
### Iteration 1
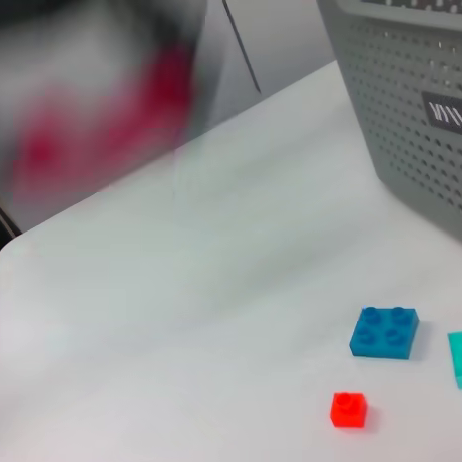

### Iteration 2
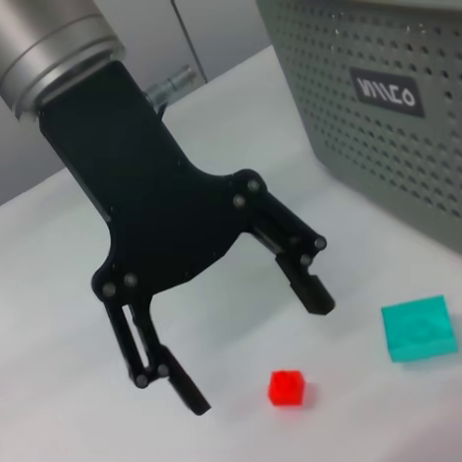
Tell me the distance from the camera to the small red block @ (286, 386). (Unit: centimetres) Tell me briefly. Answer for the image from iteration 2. It's about 31.8 cm away.
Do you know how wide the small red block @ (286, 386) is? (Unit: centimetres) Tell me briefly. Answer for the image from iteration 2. Something like 1.9 cm.
